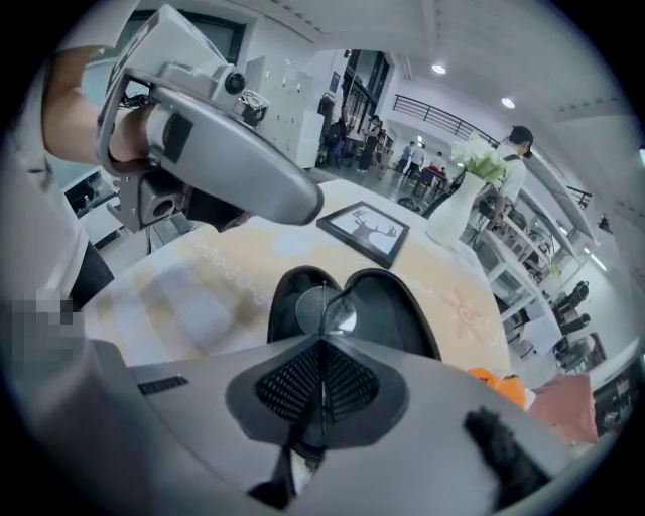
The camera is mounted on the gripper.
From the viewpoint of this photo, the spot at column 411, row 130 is 2940 mm away.
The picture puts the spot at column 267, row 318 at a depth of 135 mm.
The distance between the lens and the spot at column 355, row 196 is 438 mm.
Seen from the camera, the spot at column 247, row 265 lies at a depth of 172 mm.
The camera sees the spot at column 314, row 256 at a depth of 213 mm.
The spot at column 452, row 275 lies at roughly 270 mm from the camera.
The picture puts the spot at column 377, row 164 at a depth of 3162 mm.
